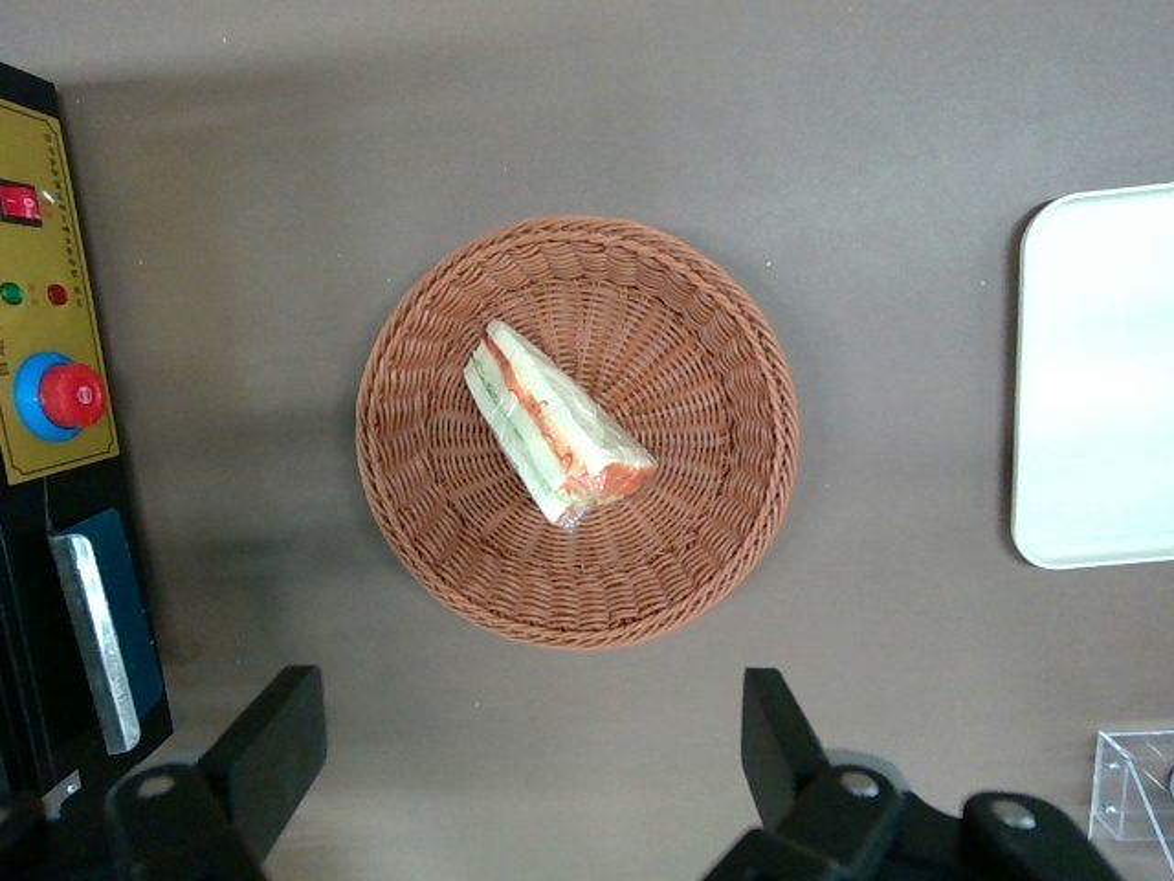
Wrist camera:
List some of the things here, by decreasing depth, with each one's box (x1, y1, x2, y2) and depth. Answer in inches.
1. clear acrylic box: [1088, 730, 1174, 872]; 22.7 in
2. white tray: [1013, 184, 1174, 569]; 20.1 in
3. brown wicker basket: [358, 217, 798, 650]; 19.3 in
4. black yellow control box: [0, 97, 117, 485]; 18.0 in
5. wrapped sandwich: [464, 321, 657, 529]; 16.0 in

